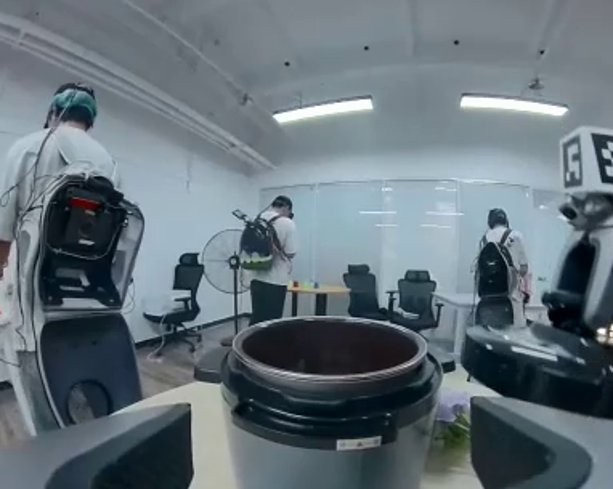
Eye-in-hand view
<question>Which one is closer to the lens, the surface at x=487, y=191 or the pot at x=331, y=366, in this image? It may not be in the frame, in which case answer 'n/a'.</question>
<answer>the pot at x=331, y=366</answer>
